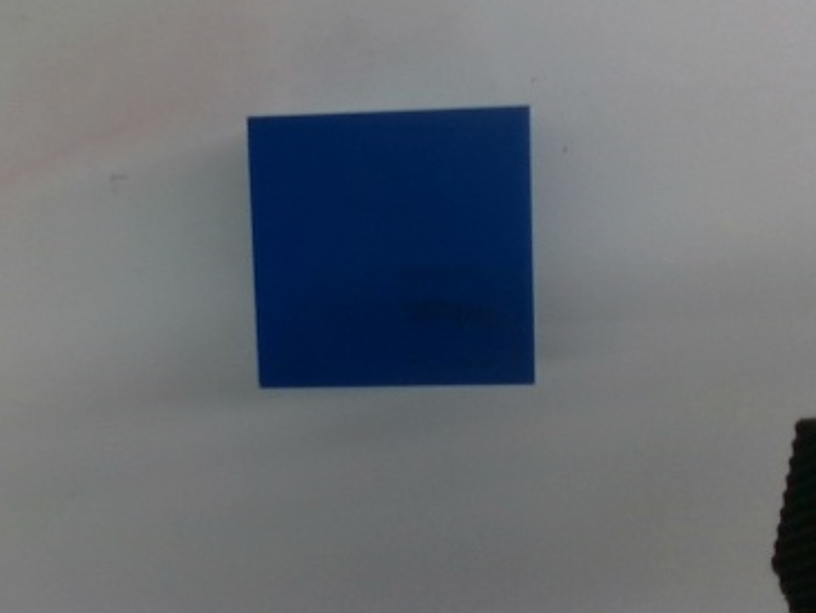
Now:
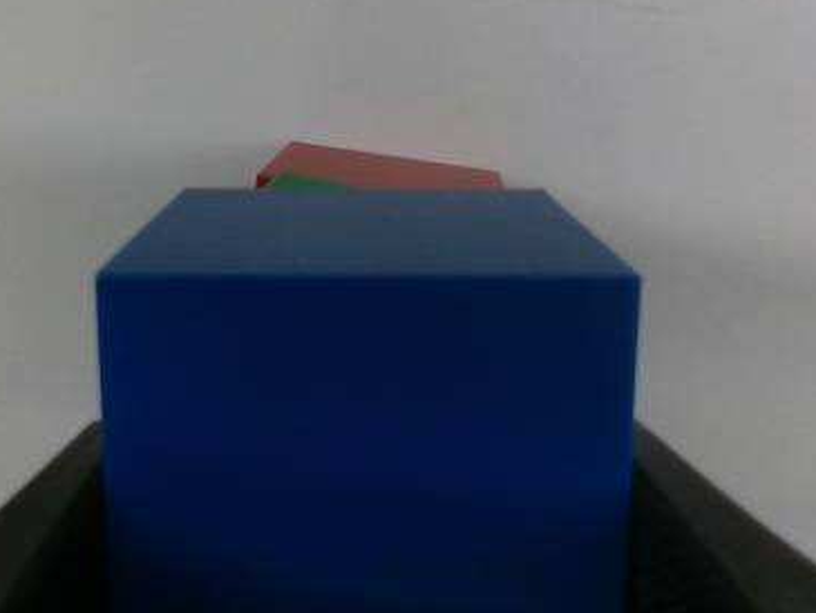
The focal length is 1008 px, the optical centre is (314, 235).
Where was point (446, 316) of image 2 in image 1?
moved
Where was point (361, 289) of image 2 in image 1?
moved
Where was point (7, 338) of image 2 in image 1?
out of view
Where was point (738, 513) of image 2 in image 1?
on the gripper
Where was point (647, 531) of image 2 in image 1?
on the gripper
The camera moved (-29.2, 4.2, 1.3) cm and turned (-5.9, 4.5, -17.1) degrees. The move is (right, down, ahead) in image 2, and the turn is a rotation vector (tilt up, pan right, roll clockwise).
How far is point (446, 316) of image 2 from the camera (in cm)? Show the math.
Match in image 1: it moved, so can't triangulate
Depth by eye ≈ 9.8 cm
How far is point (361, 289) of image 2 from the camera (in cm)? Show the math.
Match in image 1: it moved, so can't triangulate
Depth by eye ≈ 9.7 cm
